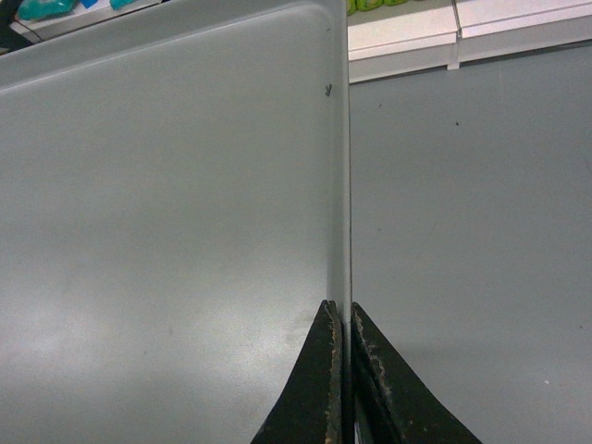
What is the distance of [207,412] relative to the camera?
0.350ft

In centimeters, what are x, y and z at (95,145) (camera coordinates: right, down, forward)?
(-9.7, -3.8, 17.3)

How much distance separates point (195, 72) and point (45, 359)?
0.135m

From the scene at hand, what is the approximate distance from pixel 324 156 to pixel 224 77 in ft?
0.239

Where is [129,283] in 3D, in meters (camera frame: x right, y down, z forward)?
(-0.063, 0.020, 0.133)

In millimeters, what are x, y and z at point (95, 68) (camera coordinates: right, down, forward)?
(-114, -88, 203)

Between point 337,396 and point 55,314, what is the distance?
0.394 feet

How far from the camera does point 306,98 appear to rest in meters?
0.145

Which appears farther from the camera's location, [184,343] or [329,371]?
[184,343]

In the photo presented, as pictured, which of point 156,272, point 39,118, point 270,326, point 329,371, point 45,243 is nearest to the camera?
point 329,371

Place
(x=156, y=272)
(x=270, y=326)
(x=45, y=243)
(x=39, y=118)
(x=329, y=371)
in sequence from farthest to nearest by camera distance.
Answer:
(x=39, y=118) → (x=45, y=243) → (x=156, y=272) → (x=270, y=326) → (x=329, y=371)

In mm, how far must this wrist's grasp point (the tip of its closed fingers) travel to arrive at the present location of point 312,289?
11

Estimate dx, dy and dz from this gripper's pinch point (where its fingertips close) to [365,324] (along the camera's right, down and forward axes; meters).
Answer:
(0.006, -0.001, -0.016)

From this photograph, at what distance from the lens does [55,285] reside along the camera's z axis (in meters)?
0.144

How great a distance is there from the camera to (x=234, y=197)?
5.28 inches

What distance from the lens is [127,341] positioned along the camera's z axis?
0.402 ft

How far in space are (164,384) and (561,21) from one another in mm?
1455

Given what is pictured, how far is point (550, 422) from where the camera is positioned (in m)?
0.778

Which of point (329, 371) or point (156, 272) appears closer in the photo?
point (329, 371)

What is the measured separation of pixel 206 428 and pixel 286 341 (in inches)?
1.38

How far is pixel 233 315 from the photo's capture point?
0.372 ft

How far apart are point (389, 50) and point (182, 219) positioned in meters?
1.286

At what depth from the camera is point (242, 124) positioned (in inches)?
5.94

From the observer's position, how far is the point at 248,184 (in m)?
0.135

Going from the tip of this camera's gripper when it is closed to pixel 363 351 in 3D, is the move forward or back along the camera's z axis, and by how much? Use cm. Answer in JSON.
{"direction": "back", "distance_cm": 2.3}

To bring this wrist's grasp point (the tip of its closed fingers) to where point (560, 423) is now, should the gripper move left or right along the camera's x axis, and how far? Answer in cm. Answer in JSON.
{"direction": "right", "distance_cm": 53.3}
